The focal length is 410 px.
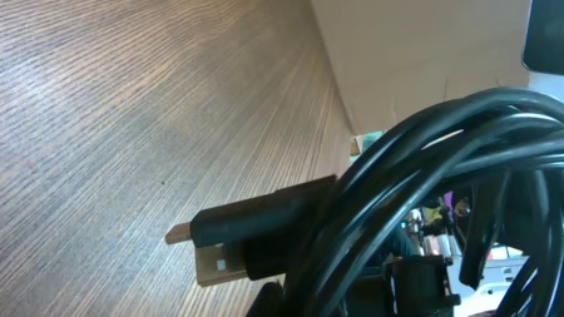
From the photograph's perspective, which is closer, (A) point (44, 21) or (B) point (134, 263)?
(A) point (44, 21)

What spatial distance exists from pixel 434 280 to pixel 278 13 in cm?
43.5

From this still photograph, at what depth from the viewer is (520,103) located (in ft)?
0.332

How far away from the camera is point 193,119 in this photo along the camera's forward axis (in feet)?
1.131

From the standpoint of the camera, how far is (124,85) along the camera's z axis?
0.901 ft

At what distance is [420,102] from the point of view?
928 millimetres

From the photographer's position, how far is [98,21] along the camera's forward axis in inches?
10.38

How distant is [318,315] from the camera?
7.5cm

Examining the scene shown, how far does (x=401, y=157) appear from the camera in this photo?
3.65 inches

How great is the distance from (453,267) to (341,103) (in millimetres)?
527

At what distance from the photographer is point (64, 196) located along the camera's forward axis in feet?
0.707

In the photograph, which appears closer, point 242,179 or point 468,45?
point 242,179

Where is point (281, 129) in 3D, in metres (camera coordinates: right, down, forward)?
(0.000, -0.037, 0.532)

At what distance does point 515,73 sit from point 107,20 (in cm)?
85.6

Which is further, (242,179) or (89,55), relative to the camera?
(242,179)

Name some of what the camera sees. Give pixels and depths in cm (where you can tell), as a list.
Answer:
- coils (461, 172): 9.5 cm
- flat plug (217, 248)

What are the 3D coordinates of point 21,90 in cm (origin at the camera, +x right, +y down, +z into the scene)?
(-12.8, -3.3, 20.5)

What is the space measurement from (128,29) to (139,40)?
0.011 metres
